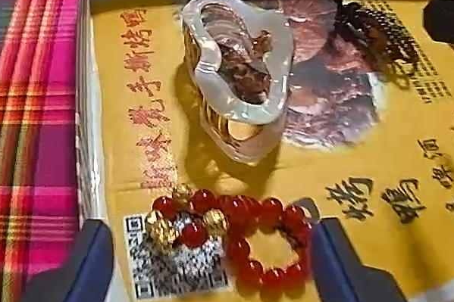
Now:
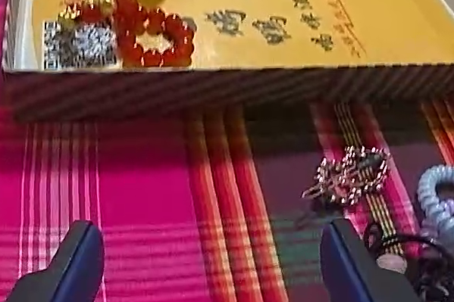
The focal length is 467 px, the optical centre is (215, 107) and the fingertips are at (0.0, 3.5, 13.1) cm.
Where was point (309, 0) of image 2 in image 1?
[437, 142]
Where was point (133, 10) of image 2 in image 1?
[244, 213]
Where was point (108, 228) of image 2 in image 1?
out of view
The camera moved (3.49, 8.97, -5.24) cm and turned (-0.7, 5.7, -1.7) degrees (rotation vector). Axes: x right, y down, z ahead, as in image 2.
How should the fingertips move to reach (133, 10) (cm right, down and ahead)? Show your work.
Match in image 1: (244, 213)
Lens distortion: small
Corrected for the turn = (244, 213) rotated by (0.7, -5.7, 1.7) degrees = (194, 207)
Disparity in y = 207 - 10 = 197 px
Pixels from centre = 207 - 107 = 100 px
Depth = (focal length × move down - pixels from centre × move ahead) / disparity = (467 × 8.97 - 100 × (-5.24)) / 197 = (4188.99 - (-524)) / 197 = 4712.99 / 197 = 23.9 cm
Right of the camera ≈ -4.3 cm
Down from the camera ≈ -5.1 cm
From the fingertips = (right, down, depth) - fingertips = (-4.3, -5.1, 23.9) - (0.0, 3.5, 13.1) = (-4.3, -8.6, 10.8) cm
If I closed now, would that point be between the fingertips? no
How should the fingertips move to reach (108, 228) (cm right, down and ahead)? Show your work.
Match in image 1: out of view, so can't triangulate
Depth by eye ≈ 17.6 cm
Right of the camera ≈ -4.2 cm
Down from the camera ≈ 4.8 cm
From the fingertips = (right, down, depth) - fingertips = (-4.2, 4.8, 17.6) - (0.0, 3.5, 13.1) = (-4.2, 1.3, 4.5) cm
If I closed now, would that point be between the fingertips? no
